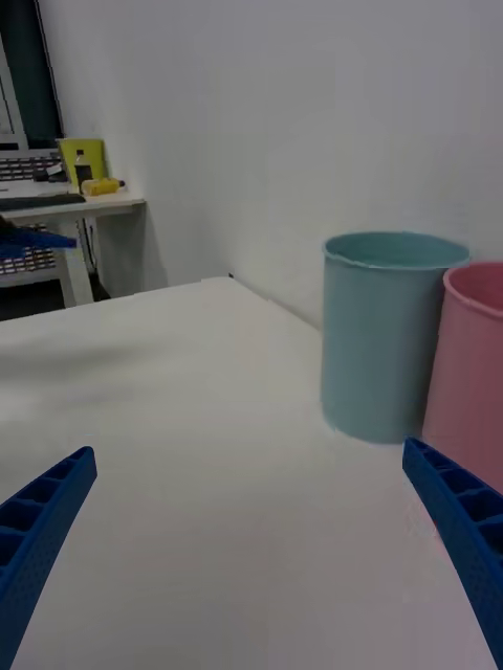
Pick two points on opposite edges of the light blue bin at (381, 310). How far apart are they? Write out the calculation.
Physical size ≈ 26.6 cm
Edges: (392, 442), (397, 233)
Apparent size = √((397 − 392)² + (442 − 233)²) = 209 px
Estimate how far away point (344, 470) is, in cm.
46.4
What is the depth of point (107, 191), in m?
1.788
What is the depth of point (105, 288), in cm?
317.5
